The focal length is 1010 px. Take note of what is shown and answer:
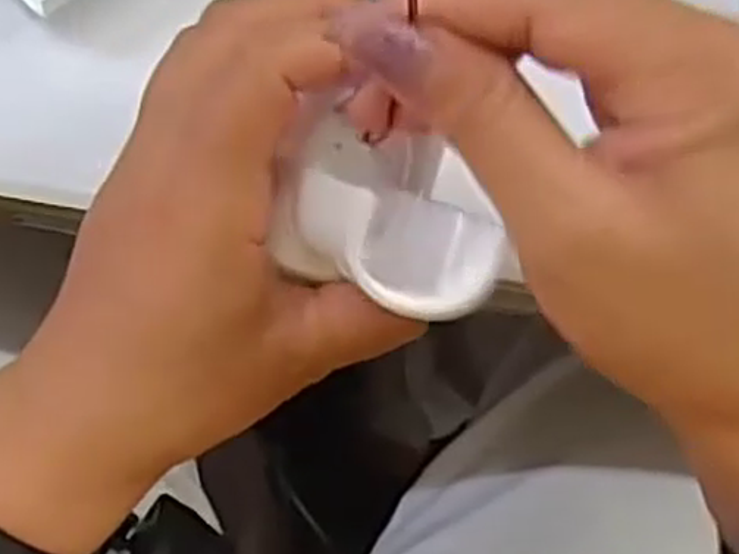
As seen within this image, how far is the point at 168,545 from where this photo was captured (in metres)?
0.282

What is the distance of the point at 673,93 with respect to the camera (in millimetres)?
191

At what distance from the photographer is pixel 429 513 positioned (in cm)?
51.5

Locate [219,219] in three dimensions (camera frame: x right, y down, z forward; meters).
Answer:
(-0.035, -0.014, 0.232)

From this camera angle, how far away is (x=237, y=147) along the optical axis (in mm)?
230

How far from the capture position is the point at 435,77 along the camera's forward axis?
0.199 metres

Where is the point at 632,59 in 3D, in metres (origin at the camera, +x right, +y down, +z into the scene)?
(0.049, -0.041, 0.191)

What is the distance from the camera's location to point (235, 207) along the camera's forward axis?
233mm

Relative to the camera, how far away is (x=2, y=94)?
0.331m

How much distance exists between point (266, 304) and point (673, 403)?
0.097m

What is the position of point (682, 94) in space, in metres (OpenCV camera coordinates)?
(0.058, -0.034, 0.191)

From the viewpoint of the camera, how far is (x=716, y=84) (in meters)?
0.191

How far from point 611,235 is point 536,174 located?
0.018m

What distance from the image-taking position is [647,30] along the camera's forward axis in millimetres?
193
